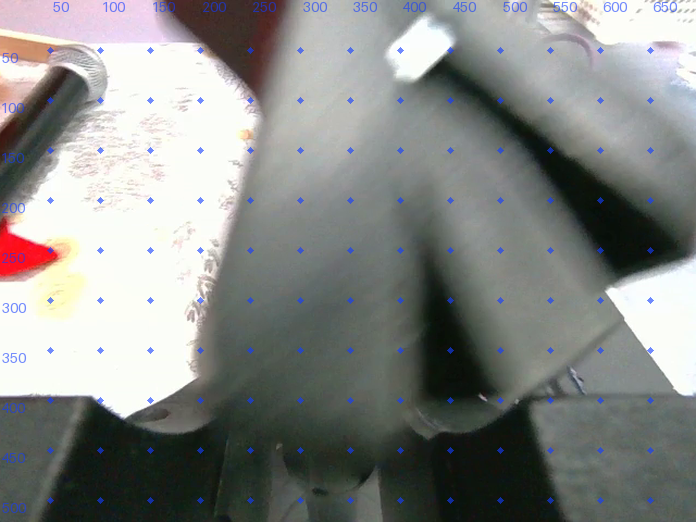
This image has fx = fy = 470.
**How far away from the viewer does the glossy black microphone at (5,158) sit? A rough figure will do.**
32 cm

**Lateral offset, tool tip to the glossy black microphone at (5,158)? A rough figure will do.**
23 cm to the left

